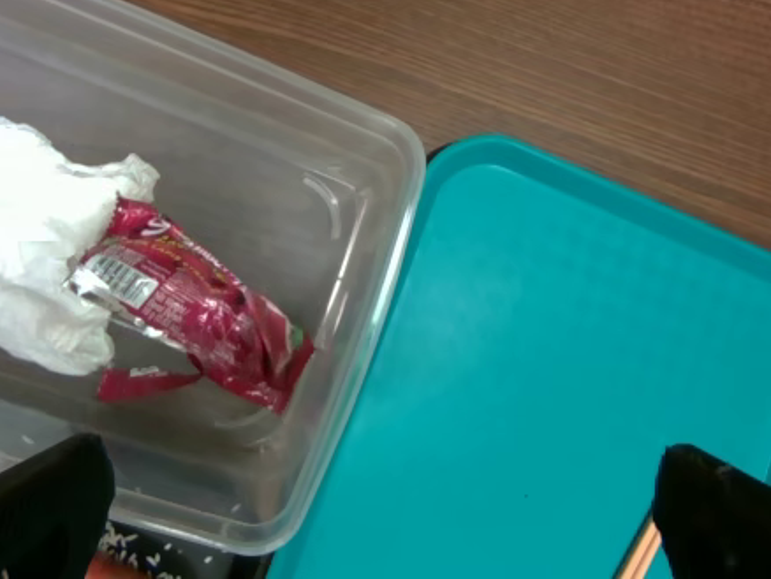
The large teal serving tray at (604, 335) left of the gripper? no
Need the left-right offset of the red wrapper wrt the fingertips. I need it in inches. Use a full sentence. Relative to the jaws, the side-to-side position of the red wrapper is 4.1in to the left.
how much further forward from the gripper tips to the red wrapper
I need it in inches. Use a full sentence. Counting only the direction the gripper points, the red wrapper is ahead of the jaw tips by 6.0in.
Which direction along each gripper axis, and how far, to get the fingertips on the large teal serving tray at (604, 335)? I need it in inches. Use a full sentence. The hand-frame displacement from the fingertips to the large teal serving tray at (604, 335) is 5.4in to the right, 4.9in down and 9.1in forward.
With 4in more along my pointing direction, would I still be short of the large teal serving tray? yes
